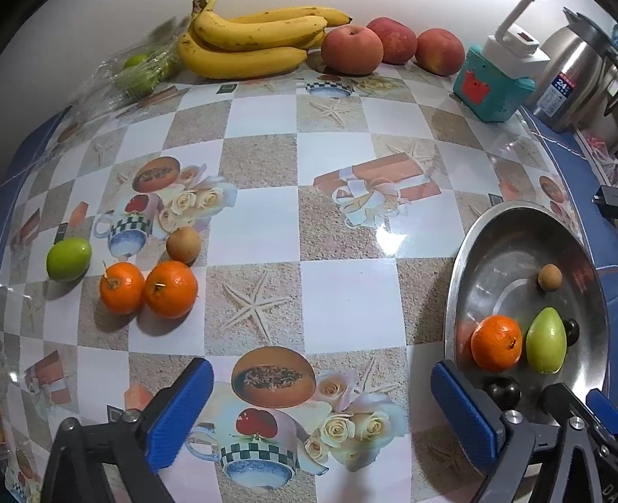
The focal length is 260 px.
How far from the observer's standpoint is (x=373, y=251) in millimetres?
181

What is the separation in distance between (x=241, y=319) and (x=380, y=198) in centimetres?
13.6

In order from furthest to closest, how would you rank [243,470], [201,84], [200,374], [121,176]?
[201,84], [121,176], [243,470], [200,374]

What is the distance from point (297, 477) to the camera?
122mm

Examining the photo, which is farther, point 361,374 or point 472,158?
point 472,158

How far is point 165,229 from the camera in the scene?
0.19m

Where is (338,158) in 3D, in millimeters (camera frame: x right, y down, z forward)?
(24, -79, 211)

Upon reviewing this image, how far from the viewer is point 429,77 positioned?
284 millimetres

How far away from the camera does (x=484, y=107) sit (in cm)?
23.7

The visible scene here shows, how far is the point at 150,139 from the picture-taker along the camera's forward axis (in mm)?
225

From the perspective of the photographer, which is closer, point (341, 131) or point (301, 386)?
point (301, 386)

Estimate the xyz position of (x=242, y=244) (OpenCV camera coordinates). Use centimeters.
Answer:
(-4.7, -0.6, 18.2)

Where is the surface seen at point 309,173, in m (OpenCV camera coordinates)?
(0.000, -0.063, 0.205)

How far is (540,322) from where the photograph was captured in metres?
0.14

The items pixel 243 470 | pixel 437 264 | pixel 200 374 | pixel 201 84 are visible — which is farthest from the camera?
pixel 201 84

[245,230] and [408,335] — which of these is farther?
[245,230]

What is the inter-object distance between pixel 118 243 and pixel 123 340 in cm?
8.3

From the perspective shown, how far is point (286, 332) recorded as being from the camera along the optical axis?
0.524 feet

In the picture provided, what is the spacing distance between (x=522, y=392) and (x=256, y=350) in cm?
21.7

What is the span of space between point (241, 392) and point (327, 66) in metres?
0.36

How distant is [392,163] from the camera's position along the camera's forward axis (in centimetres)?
21.1

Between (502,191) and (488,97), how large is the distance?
13.1 centimetres

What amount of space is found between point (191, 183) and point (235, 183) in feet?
0.13
